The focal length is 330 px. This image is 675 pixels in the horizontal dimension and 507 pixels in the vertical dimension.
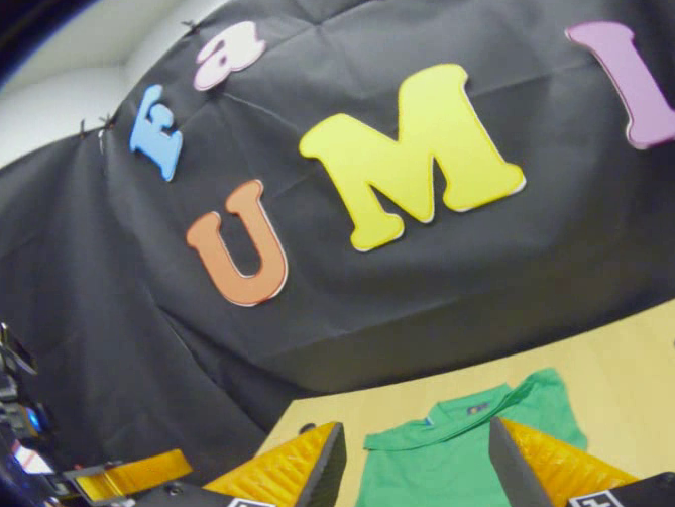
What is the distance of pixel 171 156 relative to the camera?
2.618ft

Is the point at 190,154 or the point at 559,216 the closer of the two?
the point at 559,216

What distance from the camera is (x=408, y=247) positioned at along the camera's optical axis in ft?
2.020

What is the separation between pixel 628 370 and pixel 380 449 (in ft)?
1.597

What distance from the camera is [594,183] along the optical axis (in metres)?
0.433

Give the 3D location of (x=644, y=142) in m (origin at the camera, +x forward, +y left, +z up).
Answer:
(0.357, -0.520, 0.262)

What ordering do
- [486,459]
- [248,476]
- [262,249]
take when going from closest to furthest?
[248,476] → [486,459] → [262,249]

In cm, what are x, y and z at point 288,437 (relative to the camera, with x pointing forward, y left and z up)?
(70.0, 15.3, -51.4)

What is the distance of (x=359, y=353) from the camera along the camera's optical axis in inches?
28.89

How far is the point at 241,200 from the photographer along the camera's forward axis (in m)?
0.743

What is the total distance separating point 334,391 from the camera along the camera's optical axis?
2.662ft

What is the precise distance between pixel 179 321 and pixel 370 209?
74.8 cm

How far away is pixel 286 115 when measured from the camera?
0.641 m

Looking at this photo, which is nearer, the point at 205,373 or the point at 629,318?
the point at 629,318

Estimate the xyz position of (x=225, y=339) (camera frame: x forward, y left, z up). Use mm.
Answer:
(895, 342, -272)

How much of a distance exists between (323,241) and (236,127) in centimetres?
38.0

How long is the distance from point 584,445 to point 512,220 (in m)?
0.449

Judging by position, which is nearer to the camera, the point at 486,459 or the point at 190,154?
the point at 486,459

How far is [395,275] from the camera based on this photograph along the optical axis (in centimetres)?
63.8

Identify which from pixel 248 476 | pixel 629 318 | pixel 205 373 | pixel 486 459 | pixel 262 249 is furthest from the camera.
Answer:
pixel 205 373

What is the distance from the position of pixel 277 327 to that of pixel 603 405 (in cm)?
74.0

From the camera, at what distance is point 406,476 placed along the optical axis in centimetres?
40.3

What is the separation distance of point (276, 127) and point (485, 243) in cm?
51.2
